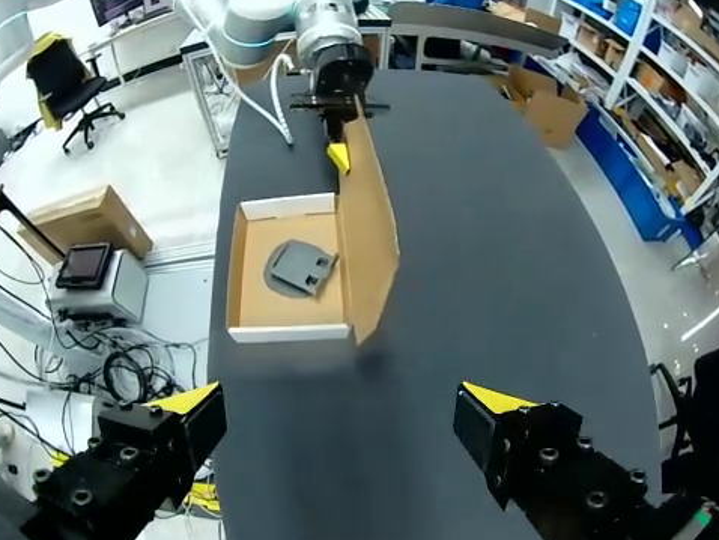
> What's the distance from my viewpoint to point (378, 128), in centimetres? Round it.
The camera is 60 cm from point (378, 128).
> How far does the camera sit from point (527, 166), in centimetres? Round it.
It's roughly 58 cm from the lens.
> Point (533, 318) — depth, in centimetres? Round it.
The camera is 41 cm from point (533, 318).
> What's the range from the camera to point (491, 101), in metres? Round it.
Roughly 0.71 m.
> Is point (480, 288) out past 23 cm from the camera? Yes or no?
yes
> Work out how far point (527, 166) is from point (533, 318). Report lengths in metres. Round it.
Best guess: 0.35 m.
